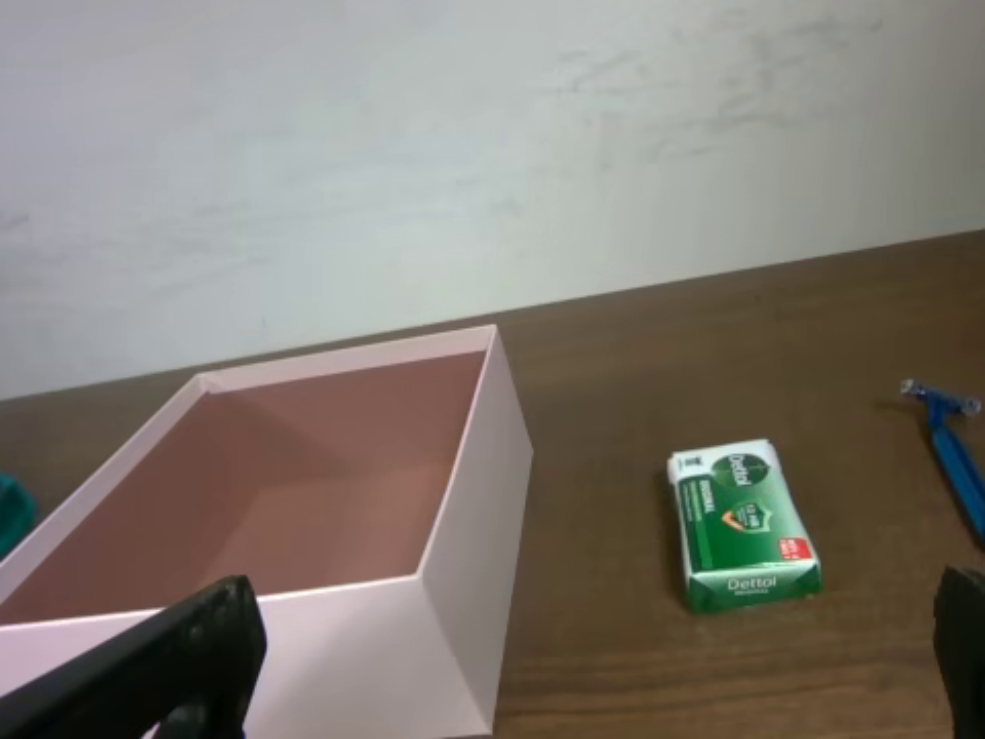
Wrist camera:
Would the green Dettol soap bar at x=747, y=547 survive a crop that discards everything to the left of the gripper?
yes
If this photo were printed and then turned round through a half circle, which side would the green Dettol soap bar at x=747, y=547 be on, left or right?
left
